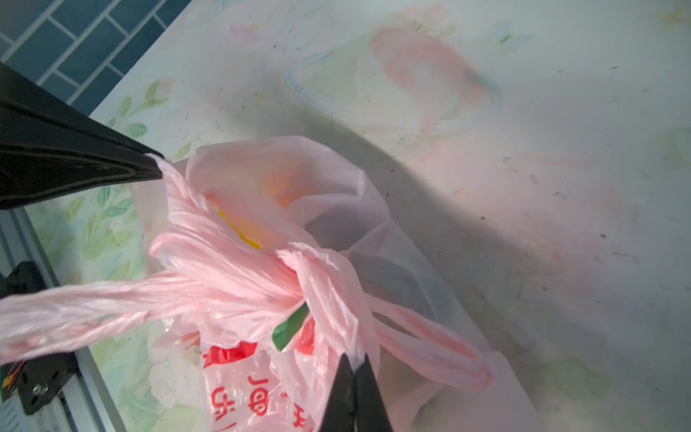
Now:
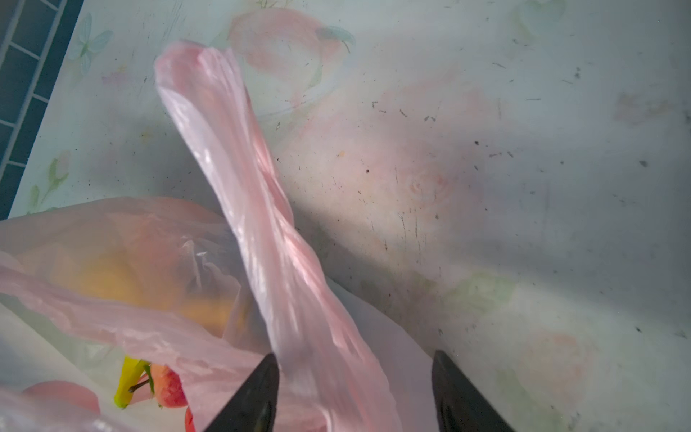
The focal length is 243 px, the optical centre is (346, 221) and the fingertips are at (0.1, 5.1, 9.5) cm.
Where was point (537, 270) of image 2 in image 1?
[637, 380]
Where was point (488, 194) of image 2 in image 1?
[603, 288]
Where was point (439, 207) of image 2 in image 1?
[549, 280]
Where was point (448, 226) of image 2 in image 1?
[553, 301]
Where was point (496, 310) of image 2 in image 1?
[585, 402]
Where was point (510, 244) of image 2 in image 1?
[615, 344]
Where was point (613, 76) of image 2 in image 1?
out of view
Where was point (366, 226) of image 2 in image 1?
[467, 269]
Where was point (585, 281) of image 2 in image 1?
[685, 409]
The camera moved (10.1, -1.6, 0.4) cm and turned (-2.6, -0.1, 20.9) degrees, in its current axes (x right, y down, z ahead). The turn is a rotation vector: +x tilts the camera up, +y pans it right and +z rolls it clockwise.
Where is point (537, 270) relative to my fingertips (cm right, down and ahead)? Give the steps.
In image 1: (637, 380)
Lens distortion: small
With the camera's turn undone = (637, 380) rotated by (2.6, 0.1, -20.9) degrees = (668, 254)
Shift in x = 668 - 537 = 131 px
Pixels from centre = 668 - 346 = 322 px
Depth = (focal length · move right - pixels from centre · move ahead) / shift = (243 · 10.1 - 322 · 0.4) / 131 = (2454.3 - 128.8) / 131 = 2325.5 / 131 = 17.8 cm
Right of the camera ≈ 14.0 cm
Down from the camera ≈ 3.3 cm
Offset = (right, down, depth) - fingertips = (14.0, 3.3, 17.8) - (0.1, 5.1, 9.5) = (13.9, -1.8, 8.3) cm
Would the fingertips close on that exact spot? no
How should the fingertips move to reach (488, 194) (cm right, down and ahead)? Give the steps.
In image 1: (603, 288)
Lens distortion: small
With the camera's turn undone = (603, 288) rotated by (2.6, 0.1, -20.9) degrees = (608, 181)
Shift in x = 608 - 488 = 120 px
Pixels from centre = 608 - 346 = 262 px
Depth = (focal length · move right - pixels from centre · move ahead) / shift = (243 · 10.1 - 262 · 0.4) / 120 = (2454.3 - 104.8) / 120 = 2349.5 / 120 = 19.6 cm
Right of the camera = (x - centre x) · depth / focal length = (488 - 346) · 19.6 / 243 = 11.5 cm
Down from the camera = (y - centre y) · depth / focal length = (194 - 221) · 19.6 / 243 = -2.2 cm
Offset = (right, down, depth) - fingertips = (11.5, -2.2, 19.6) - (0.1, 5.1, 9.5) = (11.4, -7.3, 10.1) cm
Would the fingertips close on that exact spot? no
